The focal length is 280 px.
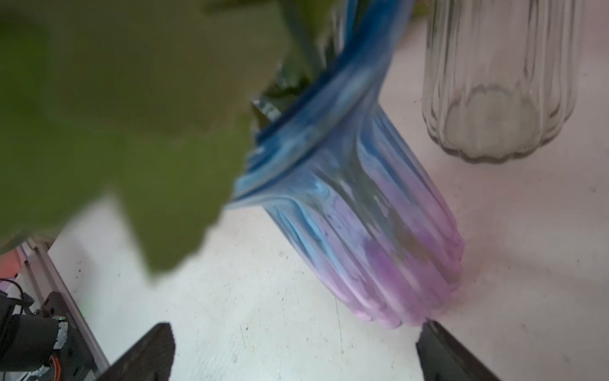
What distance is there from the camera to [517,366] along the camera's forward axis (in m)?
0.182

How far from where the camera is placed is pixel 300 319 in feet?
0.846

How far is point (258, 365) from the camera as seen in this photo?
0.257 m

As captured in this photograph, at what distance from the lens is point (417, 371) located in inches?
8.03

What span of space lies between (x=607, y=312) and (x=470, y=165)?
120mm

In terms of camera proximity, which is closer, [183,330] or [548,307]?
[548,307]

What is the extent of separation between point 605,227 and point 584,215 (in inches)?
0.46

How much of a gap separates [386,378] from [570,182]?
0.628 ft

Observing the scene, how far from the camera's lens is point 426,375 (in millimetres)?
95

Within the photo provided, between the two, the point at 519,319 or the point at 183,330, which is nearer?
the point at 519,319

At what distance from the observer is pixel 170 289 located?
0.350m

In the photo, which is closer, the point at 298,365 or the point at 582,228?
the point at 582,228

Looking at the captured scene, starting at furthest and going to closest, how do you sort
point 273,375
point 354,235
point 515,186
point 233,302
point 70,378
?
point 70,378 > point 233,302 > point 273,375 > point 515,186 > point 354,235

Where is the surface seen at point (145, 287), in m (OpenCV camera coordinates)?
(-0.217, 0.123, 0.374)

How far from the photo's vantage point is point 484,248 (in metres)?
0.217

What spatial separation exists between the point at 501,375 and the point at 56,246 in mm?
728

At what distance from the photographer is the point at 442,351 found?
0.084 metres

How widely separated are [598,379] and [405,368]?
10.4cm

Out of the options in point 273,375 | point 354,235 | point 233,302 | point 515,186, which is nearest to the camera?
point 354,235

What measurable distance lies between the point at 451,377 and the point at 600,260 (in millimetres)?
183

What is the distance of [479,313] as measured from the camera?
0.202 metres

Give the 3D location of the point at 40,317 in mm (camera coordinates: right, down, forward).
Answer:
(-378, 169, 387)

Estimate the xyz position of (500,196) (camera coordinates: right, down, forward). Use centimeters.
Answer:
(15.6, 0.4, 22.6)
